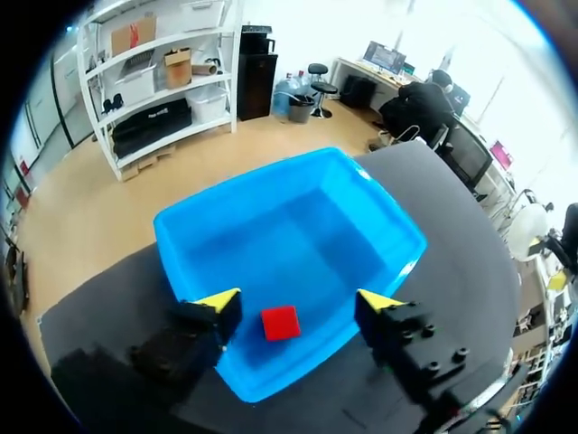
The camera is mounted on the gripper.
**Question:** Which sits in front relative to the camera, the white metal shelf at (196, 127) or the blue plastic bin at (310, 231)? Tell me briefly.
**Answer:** The nearer one is the blue plastic bin.

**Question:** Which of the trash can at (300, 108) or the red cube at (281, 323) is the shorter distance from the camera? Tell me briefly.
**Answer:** That's the red cube.

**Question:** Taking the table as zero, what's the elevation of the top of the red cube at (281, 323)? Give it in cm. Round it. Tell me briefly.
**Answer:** Its top is 4 cm up.

